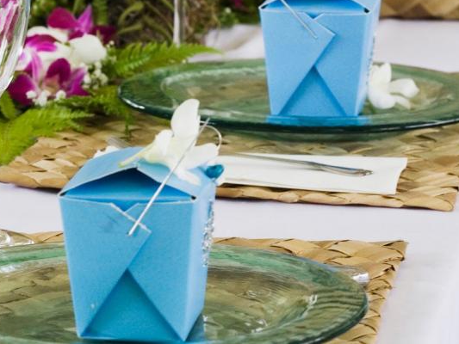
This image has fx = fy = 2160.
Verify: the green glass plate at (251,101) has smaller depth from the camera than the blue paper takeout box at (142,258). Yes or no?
no
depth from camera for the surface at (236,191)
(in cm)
approximately 154.2 cm
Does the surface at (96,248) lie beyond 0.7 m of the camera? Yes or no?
yes
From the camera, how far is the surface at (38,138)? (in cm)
approximately 167.0 cm
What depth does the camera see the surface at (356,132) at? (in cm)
approximately 161.4 cm
